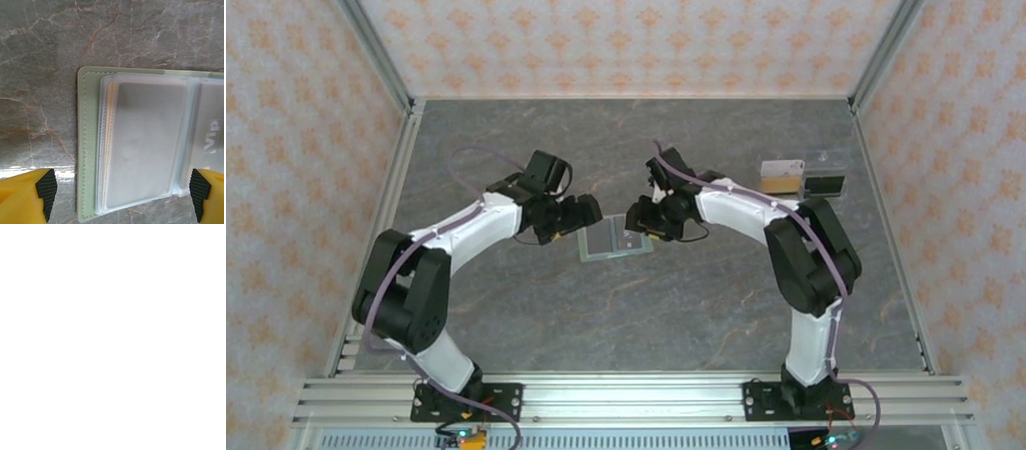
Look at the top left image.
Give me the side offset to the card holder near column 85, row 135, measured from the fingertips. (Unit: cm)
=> Close to 2.4 cm to the left.
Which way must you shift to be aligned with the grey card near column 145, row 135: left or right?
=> Right, no doubt.
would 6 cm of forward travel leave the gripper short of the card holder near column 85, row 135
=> No
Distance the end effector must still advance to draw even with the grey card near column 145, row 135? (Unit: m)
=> About 0.044 m.
